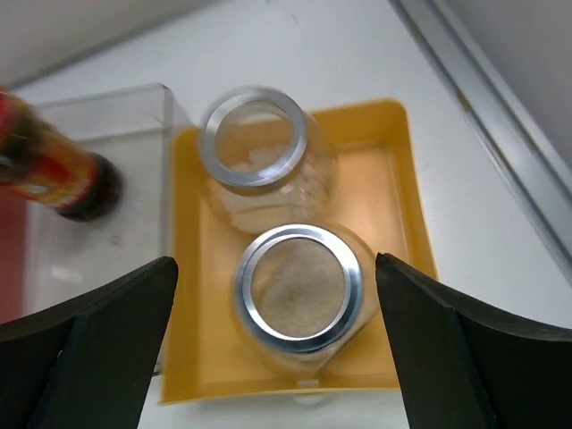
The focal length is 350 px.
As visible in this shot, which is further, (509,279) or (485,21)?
(485,21)

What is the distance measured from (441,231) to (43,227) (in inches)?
14.23

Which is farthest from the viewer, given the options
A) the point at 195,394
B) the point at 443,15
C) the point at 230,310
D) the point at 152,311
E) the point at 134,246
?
the point at 443,15

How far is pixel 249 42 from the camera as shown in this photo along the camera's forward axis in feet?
1.186

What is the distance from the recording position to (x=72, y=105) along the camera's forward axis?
375mm

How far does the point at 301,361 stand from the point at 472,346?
5.11 inches

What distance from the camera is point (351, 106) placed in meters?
0.265

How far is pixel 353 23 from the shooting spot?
1.140ft

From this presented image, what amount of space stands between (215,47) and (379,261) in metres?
0.317

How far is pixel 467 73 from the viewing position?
317mm

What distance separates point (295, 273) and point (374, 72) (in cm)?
22.8

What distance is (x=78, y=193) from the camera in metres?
0.287

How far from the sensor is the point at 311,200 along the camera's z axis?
24.4cm

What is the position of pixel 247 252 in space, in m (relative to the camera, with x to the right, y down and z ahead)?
(-0.022, 0.019, 0.191)

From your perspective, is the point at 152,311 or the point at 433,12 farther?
the point at 433,12

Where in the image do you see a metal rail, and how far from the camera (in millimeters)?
(487, 98), 308 millimeters

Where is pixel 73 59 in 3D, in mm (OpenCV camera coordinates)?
(-245, -180, 400)

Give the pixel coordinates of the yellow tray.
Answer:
[183, 268]

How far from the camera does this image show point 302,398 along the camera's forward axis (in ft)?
0.854
